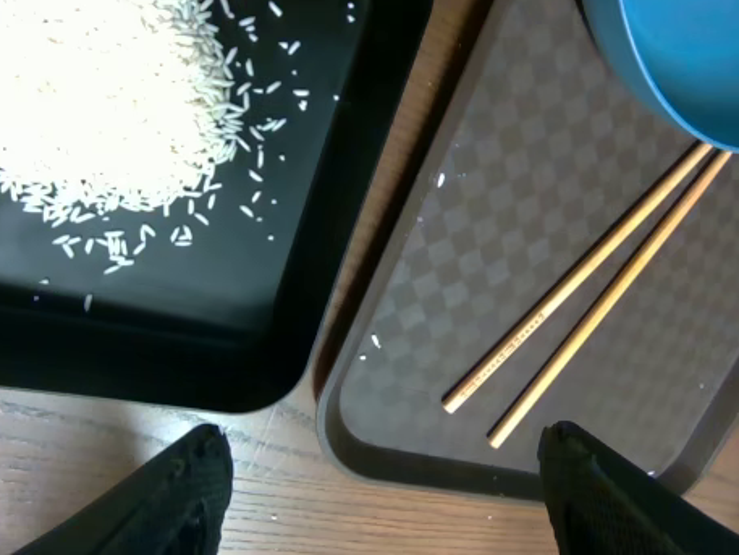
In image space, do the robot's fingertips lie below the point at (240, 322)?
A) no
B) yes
B)
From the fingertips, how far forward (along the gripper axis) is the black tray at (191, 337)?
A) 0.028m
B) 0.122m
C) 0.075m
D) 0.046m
B)
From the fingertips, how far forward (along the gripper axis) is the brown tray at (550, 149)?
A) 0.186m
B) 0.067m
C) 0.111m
A)
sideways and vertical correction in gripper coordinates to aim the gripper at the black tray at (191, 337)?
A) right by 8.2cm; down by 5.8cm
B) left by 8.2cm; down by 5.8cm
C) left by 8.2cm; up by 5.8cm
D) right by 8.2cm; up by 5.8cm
B)
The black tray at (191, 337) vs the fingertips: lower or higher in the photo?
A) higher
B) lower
A)
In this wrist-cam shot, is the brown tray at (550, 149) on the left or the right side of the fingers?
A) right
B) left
A)
